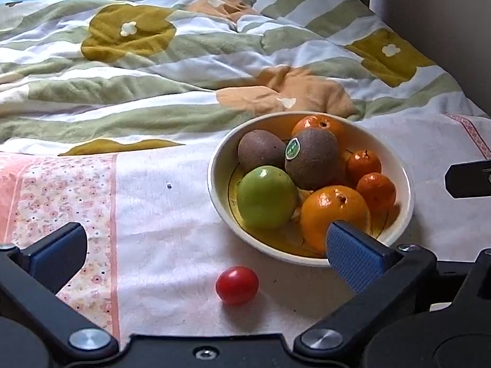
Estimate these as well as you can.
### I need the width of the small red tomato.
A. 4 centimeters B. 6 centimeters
A.

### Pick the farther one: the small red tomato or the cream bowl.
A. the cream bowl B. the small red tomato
A.

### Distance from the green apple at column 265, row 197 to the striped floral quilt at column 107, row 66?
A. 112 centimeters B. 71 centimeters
B.

